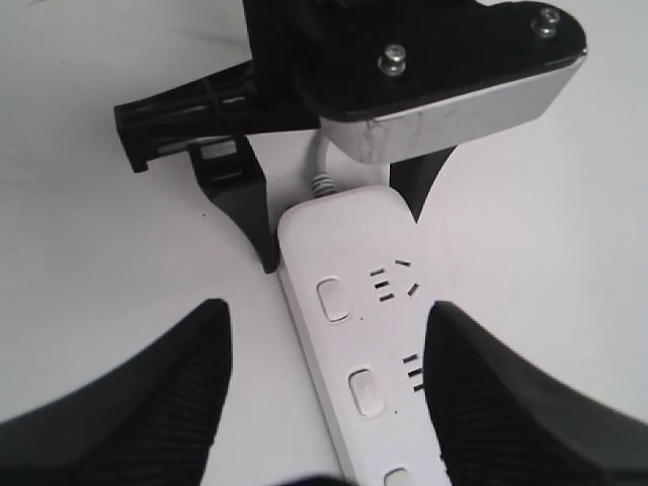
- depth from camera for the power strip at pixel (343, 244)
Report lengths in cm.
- 23.8 centimeters
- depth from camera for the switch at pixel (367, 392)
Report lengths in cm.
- 21.8 centimeters
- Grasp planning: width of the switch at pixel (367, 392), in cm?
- 1.1 centimeters
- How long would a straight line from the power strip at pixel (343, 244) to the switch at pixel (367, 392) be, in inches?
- 2.6 inches
